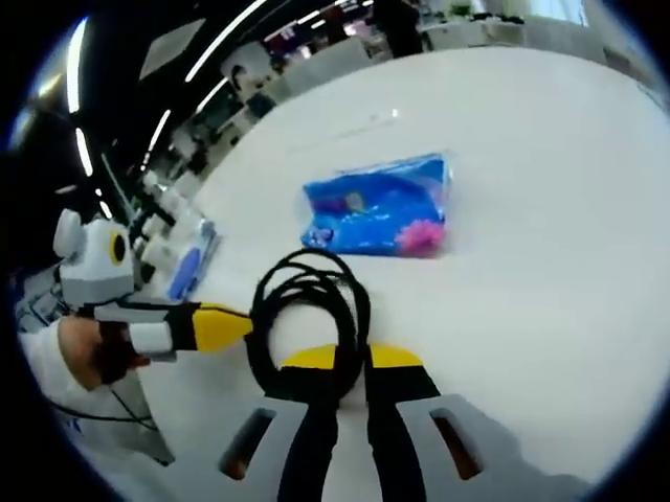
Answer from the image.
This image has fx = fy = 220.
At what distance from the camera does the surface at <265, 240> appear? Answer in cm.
26
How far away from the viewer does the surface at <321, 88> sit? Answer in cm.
72
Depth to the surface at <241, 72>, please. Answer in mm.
2419
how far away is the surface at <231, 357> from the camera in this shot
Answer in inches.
7
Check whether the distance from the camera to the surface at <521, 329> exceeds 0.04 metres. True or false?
true
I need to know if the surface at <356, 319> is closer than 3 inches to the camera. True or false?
false
